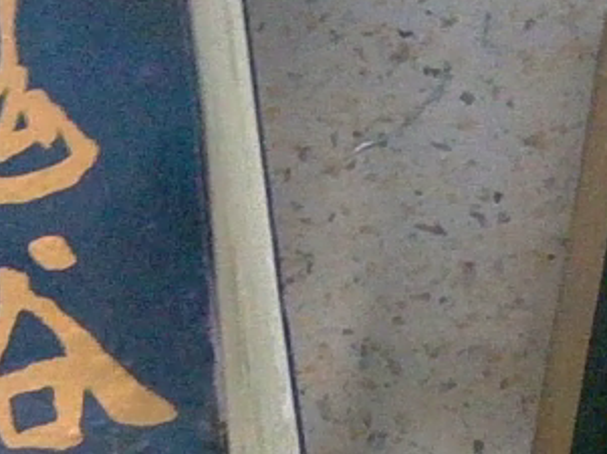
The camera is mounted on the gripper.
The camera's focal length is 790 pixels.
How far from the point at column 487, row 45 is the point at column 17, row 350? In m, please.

About 0.090 m

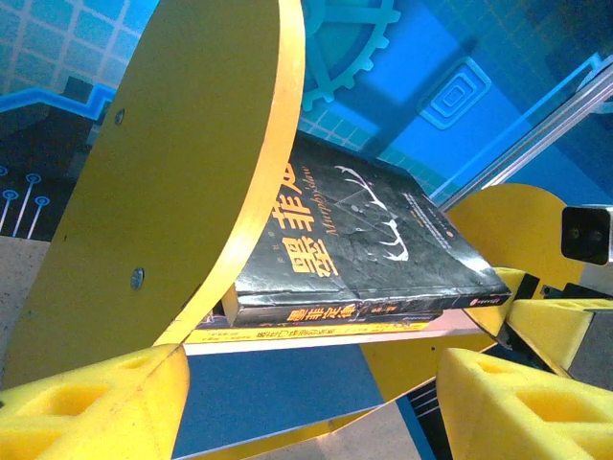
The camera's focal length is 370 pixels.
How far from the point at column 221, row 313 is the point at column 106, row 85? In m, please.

About 0.402 m

